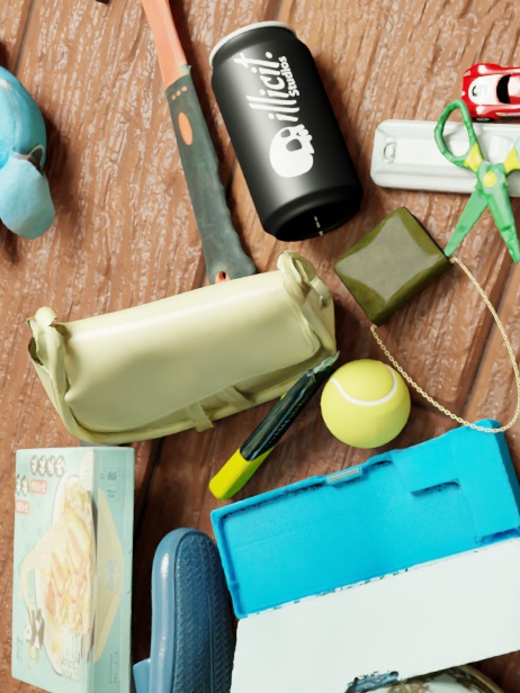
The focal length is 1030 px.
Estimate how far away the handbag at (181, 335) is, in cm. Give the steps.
Edge pixels: (42, 387), (334, 319)
Actual span parallel to the image plane ≈ 22.1 cm
Span in the image = sqrt((334 - 42)^2 + (387 - 319)^2) = 300 px
Depth = focal length * actual span / span in the image = 1030 * 22.1 / 300 = 75.9 cm
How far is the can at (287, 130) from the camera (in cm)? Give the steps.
Edge pixels: (245, 26), (323, 234)
Actual span parallel to the image plane ≈ 16.6 cm
Span in the image = sqrt((323 - 245)^2 + (234 - 26)^2) = 222 px
Depth = focal length * actual span / span in the image = 1030 * 16.6 / 222 = 77.0 cm
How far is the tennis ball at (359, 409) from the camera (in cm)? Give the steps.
Edge pixels: (320, 403), (410, 403)
Actual span parallel to the image plane ≈ 6.6 cm
Span in the image = 410 - 320 = 90 px
Depth = focal length * actual span / span in the image = 1030 * 6.6 / 90 = 75.5 cm
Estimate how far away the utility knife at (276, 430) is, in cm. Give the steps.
Edge pixels: (337, 354), (214, 497)
Actual span parallel to the image plane ≈ 14.3 cm
Span in the image = sqrt((337 - 214)^2 + (497 - 354)^2) = 189 px
Depth = focal length * actual span / span in the image = 1030 * 14.3 / 189 = 77.9 cm
